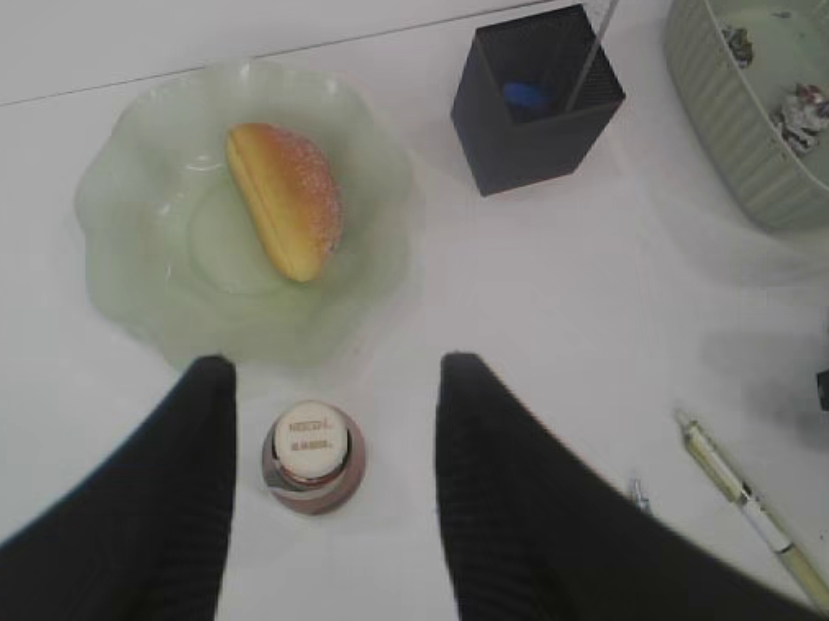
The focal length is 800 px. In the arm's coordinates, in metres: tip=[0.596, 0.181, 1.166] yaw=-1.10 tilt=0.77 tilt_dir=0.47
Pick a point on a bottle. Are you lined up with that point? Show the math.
Bottle: at (313, 454)
Where the gripper would land if lowered straight down: (323, 507)
Gap right in the picture ≈ -0.005 m
Gap up in the picture ≈ 0.018 m
Picture right, in the arm's axes = (cos(yaw), sin(yaw)) = (cos(-1.10), sin(-1.10)) = (0.454, -0.891)
Picture up, in the arm's axes = (-sin(yaw), cos(yaw)) = (0.891, 0.454)
Move = gap right · picture right + gap up · picture up = -0.005 · (0.454, -0.891) + 0.018 · (0.891, 0.454) = (0.014, 0.013) m
New position = tip + move = (0.596, 0.181) + (0.014, 0.013) = (0.610, 0.194) m
Length of the move = √(0.014² + 0.013²) = 0.019 m
Lined up (within 0.02 m)? 0.019 < 0.02, so yes
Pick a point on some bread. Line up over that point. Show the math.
Bread: at (284, 200)
Where the gripper would land if lowered straight down: (323, 507)
Gap right in the picture ≈ -0.026 m
Gap up in the picture ≈ 0.180 m
Picture right, in the arm's axes = (cos(yaw), sin(yaw)) = (cos(-1.10), sin(-1.10)) = (0.454, -0.891)
Picture up, in the arm's axes = (-sin(yaw), cos(yaw)) = (0.891, 0.454)
Move = gap right · picture right + gap up · picture up = -0.026 · (0.454, -0.891) + 0.180 · (0.891, 0.454) = (0.149, 0.105) m
New position = tip + move = (0.596, 0.181) + (0.149, 0.105) = (0.745, 0.286) m
Length of the move = √(0.149² + 0.105²) = 0.182 m
Lined up before the move (within 0.02 m)? 0.182 ≥ 0.02, so no
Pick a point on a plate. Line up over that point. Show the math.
Plate: at (133, 230)
Where the gripper would land if lowered straight down: (323, 507)
Gap right in the picture ≈ -0.127 m
Gap up in the picture ≈ 0.171 m
Picture right, in the arm's axes = (cos(yaw), sin(yaw)) = (cos(-1.10), sin(-1.10)) = (0.454, -0.891)
Picture up, in the arm's axes = (-sin(yaw), cos(yaw)) = (0.891, 0.454)
Move = gap right · picture right + gap up · picture up = -0.127 · (0.454, -0.891) + 0.171 · (0.891, 0.454) = (0.095, 0.191) m
New position = tip + move = (0.596, 0.181) + (0.095, 0.191) = (0.691, 0.372) m
Length of the move = √(0.095² + 0.191²) = 0.213 m
Lined up before the move (within 0.02 m)? 0.213 ≥ 0.02, so no
